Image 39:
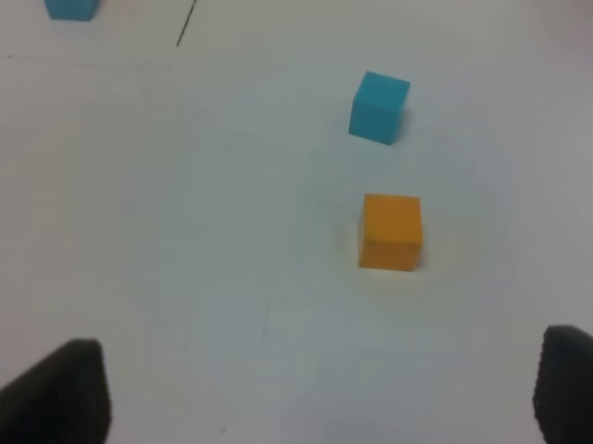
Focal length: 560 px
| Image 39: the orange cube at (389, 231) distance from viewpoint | 0.392 metres |
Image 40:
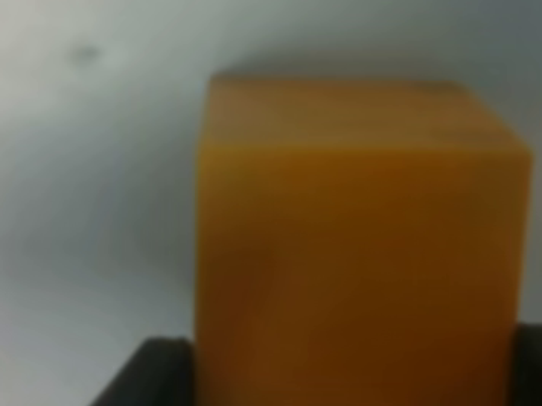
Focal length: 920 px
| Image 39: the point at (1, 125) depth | 0.495 metres |
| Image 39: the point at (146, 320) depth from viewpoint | 0.387 metres |
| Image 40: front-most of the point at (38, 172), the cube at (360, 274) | the cube at (360, 274) |
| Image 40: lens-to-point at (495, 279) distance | 0.114 metres |
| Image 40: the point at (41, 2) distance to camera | 0.138 metres |
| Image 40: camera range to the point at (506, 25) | 0.142 metres |
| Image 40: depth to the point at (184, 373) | 0.119 metres |
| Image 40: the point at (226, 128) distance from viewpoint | 0.114 metres |
